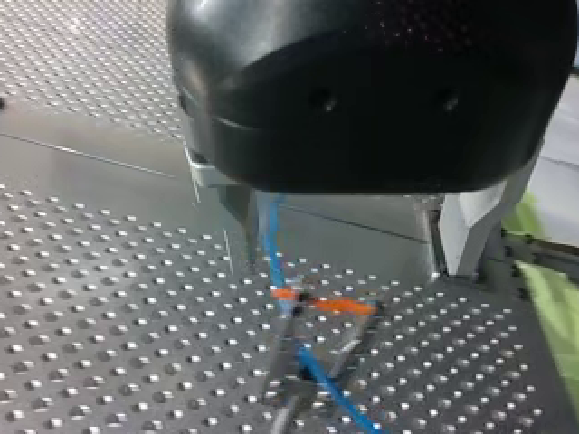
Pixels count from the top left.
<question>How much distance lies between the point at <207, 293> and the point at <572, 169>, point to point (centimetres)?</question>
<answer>55.7 centimetres.</answer>
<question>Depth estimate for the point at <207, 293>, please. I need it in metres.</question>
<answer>0.393 metres.</answer>
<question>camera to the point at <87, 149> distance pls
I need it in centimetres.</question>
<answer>49.9 centimetres.</answer>
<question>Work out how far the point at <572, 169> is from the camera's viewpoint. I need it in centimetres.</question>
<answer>72.0 centimetres.</answer>
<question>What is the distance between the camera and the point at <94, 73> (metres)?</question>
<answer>0.614 metres.</answer>
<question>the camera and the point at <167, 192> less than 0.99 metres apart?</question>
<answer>Yes.</answer>
